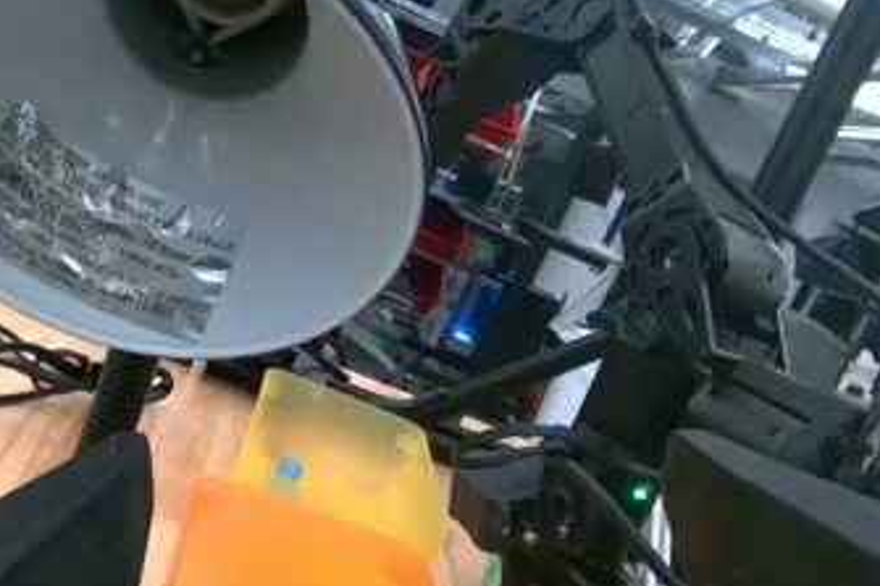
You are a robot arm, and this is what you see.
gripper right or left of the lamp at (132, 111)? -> right
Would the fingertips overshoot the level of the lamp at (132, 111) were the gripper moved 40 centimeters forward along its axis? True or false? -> True.
